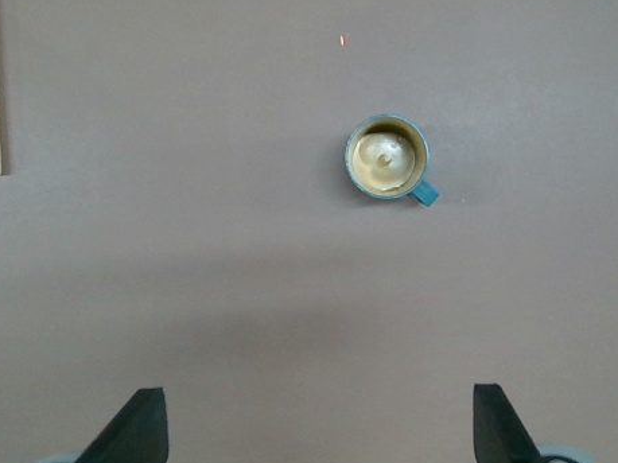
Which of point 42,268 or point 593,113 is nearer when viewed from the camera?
point 593,113

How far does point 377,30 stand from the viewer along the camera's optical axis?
22.86 inches

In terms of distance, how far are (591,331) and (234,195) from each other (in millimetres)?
443

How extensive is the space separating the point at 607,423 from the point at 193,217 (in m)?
0.54

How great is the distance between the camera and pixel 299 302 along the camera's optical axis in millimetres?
620

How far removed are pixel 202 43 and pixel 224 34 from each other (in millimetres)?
28

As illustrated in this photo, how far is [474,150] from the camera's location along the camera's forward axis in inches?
22.78

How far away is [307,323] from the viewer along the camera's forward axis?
0.62 meters

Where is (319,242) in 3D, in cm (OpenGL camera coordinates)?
(1.3, -1.3, -61.1)

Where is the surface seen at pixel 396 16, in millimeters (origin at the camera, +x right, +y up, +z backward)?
(100, 245, -577)

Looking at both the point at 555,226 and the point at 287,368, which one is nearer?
the point at 555,226

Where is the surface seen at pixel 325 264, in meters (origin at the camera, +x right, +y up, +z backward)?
(0.020, -0.038, -0.612)

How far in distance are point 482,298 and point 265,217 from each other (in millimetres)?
269

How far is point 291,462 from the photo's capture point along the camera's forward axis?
0.64 m

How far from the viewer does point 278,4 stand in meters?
0.59

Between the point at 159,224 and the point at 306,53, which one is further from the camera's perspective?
the point at 159,224

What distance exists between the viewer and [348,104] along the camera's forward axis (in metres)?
0.59

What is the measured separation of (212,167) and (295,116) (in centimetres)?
11.5

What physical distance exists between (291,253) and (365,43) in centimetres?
25.7

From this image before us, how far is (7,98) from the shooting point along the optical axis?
642 mm

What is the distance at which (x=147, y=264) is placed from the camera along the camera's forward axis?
0.64 meters
